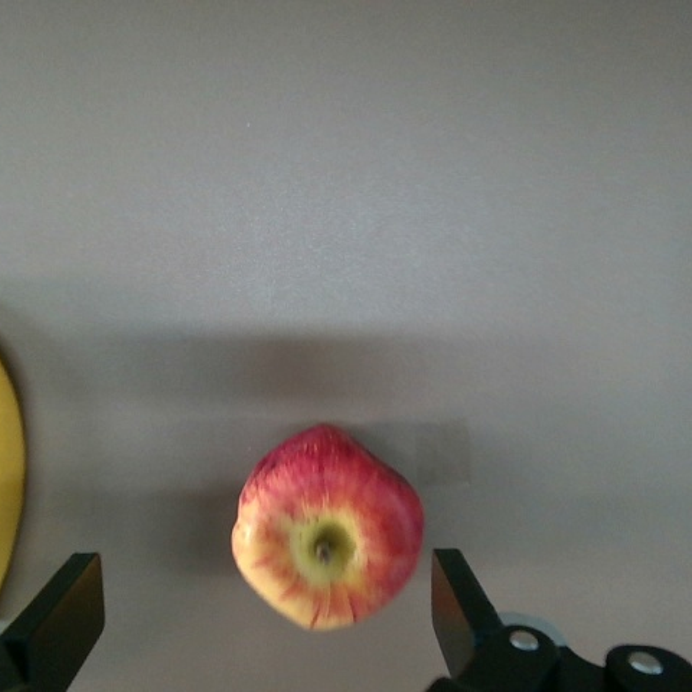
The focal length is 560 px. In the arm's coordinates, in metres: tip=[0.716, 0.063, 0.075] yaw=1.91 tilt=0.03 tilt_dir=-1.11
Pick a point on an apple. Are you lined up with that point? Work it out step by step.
Apple: pixel (327, 529)
Going straight down, the gripper lands at: (278, 523)
Error right in the image ≈ 0.017 m
Error up in the image ≈ -0.003 m
Image right, in the arm's axes = (cos(yaw), sin(yaw)) = (cos(1.91), sin(1.91)) = (-0.333, 0.943)
Image up, in the arm's axes = (-sin(yaw), cos(yaw)) = (-0.943, -0.333)
Move = error right * image right + error up * image up = 0.017 * (-0.333, 0.943) + (-0.003) * (-0.943, -0.333) = (-0.003, 0.017) m
Goal = tip + move = (0.716, 0.063) + (-0.003, 0.017) = (0.713, 0.080) m
Length of the move = sqrt((-0.003)^2 + 0.017^2) = 0.017 m
Lined up (within 0.02 m)? 0.017 < 0.02, so yes
